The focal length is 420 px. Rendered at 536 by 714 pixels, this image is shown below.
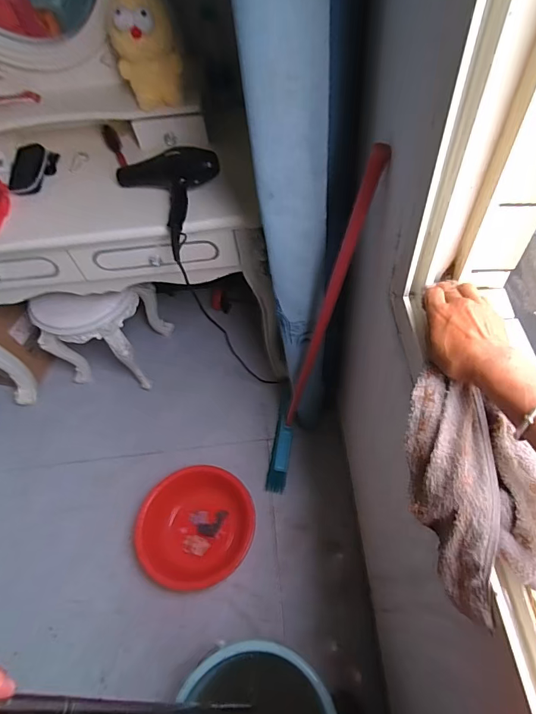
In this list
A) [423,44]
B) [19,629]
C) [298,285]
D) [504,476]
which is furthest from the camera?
[19,629]

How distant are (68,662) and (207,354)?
3.383 feet

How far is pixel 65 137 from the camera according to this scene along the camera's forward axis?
117.9cm

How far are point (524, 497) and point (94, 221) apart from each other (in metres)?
1.030

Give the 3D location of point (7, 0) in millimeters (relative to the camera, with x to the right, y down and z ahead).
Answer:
(-719, -989, 1279)

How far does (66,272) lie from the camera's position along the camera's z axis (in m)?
1.114

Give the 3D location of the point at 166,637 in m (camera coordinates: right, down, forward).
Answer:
(-0.285, 0.795, 1.173)

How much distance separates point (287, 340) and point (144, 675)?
0.989m

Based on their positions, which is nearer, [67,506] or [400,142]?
[400,142]

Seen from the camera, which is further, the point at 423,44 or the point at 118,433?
the point at 118,433

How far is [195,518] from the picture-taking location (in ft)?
4.348

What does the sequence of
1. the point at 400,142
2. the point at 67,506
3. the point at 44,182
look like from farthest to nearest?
1. the point at 67,506
2. the point at 44,182
3. the point at 400,142

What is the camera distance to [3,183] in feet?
3.550

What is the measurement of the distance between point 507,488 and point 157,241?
0.910m

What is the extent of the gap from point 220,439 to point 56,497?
595mm

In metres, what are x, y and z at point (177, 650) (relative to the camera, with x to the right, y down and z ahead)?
(-0.250, 0.818, 1.151)

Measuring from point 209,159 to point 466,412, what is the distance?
839 mm

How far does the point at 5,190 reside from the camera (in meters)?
1.070

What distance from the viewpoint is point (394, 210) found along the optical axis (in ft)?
1.797

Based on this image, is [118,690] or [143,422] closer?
[118,690]

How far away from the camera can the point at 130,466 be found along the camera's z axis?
1.497 metres

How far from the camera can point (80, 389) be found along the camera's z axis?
1592 millimetres

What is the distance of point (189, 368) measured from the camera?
64.71 inches
